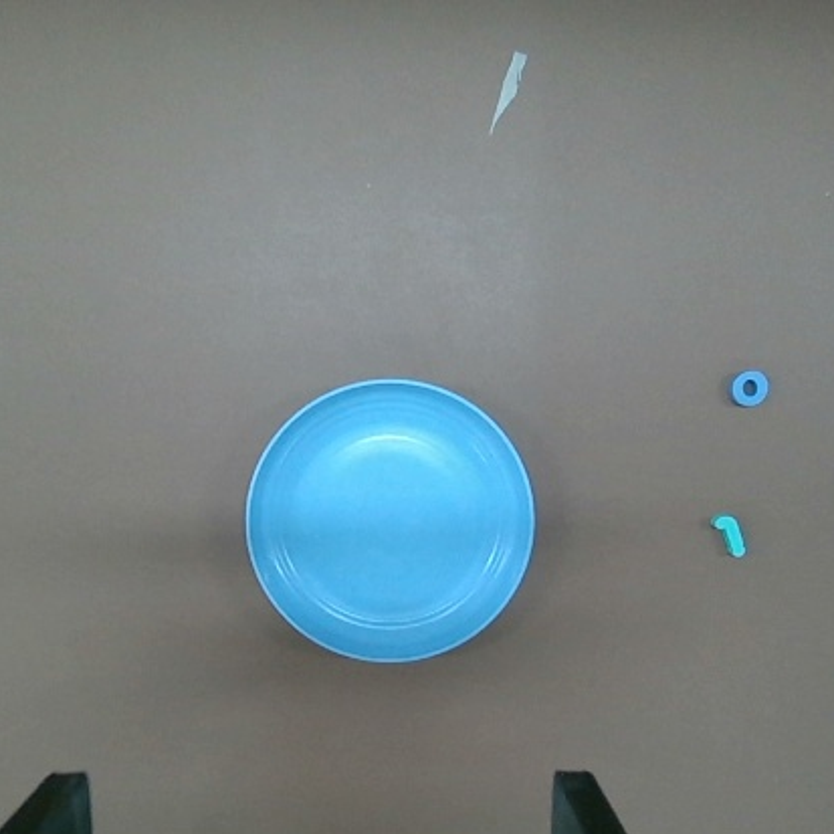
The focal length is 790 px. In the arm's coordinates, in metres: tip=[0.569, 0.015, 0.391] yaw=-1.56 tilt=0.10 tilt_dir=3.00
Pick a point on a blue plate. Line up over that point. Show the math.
Blue plate: at (392, 499)
Going straight down, the gripper lands at: (367, 480)
Offset right in the image ≈ 0.018 m
Offset up in the image ≈ -0.014 m
Image right, in the arm's axes = (cos(yaw), sin(yaw)) = (cos(-1.56), sin(-1.56)) = (0.011, -1.000)
Image up, in the arm's axes = (-sin(yaw), cos(yaw)) = (1.000, 0.011)
Move = offset right × image right + offset up × image up = 0.018 × (0.011, -1.000) + (-0.014) × (1.000, 0.011) = (-0.014, -0.018) m
New position = tip + move = (0.569, 0.015) + (-0.014, -0.018) = (0.555, -0.003) m
Length of the move = √((-0.014)² + (-0.018)²) = 0.023 m
Lined up before moving (within 0.02 m)? 0.023 ≥ 0.02, so no
